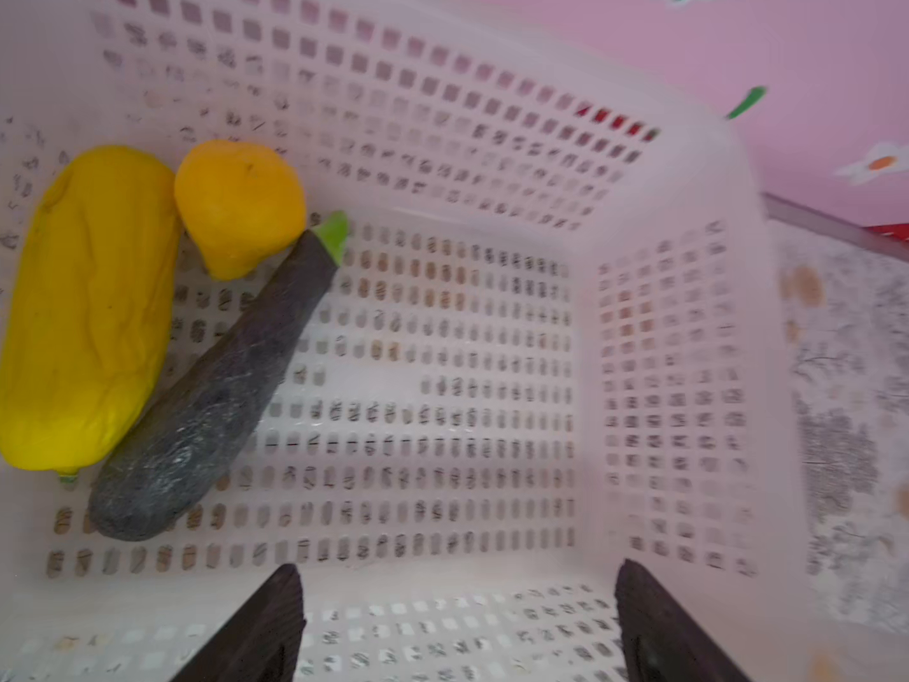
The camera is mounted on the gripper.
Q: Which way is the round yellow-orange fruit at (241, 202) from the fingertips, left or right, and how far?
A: 94 millimetres to the left
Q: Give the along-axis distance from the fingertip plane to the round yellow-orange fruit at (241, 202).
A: roughly 130 millimetres
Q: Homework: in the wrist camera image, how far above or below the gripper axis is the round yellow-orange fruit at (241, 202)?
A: 56 millimetres up
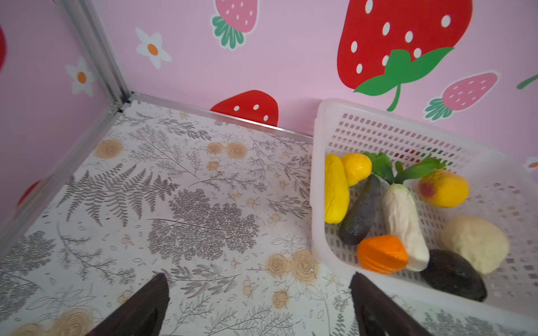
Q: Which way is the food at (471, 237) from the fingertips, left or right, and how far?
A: 318 millimetres to the right
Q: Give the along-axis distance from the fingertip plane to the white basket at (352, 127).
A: roughly 281 millimetres
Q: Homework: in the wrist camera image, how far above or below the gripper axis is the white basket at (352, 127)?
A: 8 millimetres up
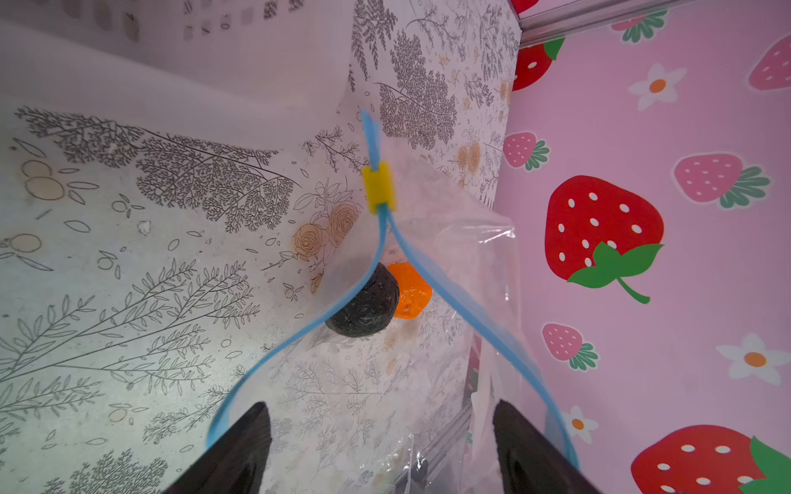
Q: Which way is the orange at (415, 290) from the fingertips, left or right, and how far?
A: 37 millimetres to the right
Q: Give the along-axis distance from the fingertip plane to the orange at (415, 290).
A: roughly 192 millimetres
